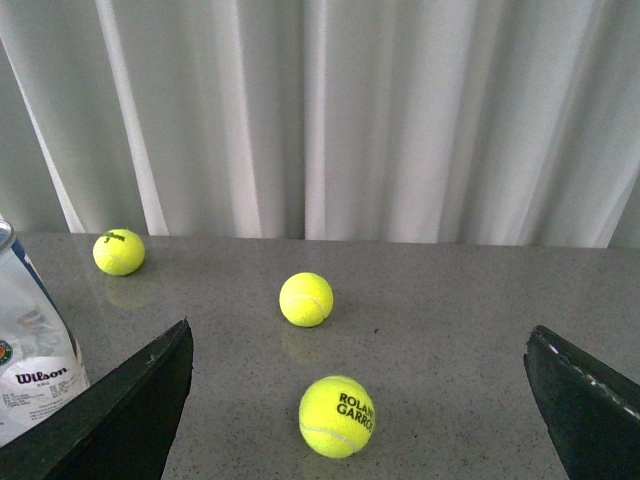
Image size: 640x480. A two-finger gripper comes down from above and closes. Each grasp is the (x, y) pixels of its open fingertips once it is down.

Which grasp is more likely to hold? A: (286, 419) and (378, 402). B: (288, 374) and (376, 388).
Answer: A

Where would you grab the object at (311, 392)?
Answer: [[287, 413], [386, 423]]

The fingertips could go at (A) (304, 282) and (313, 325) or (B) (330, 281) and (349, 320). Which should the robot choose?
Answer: A

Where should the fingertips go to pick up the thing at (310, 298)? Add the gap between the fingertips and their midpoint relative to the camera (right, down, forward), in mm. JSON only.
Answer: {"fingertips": [[277, 294], [335, 308]], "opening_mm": 77, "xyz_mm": [-18, 71, 499]}

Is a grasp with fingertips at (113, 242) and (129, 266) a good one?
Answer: Yes

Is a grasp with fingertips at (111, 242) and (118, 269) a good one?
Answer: Yes

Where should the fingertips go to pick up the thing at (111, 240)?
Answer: [[90, 256], [147, 249]]

